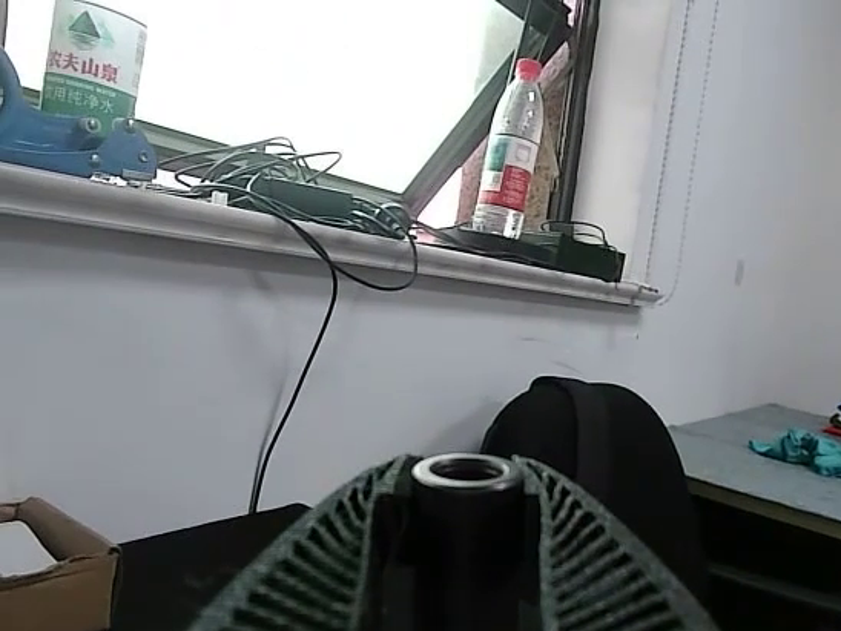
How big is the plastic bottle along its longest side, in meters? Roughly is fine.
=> About 0.20 metres.
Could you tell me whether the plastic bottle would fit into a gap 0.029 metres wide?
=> no
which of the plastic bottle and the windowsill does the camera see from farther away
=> It would be the plastic bottle.
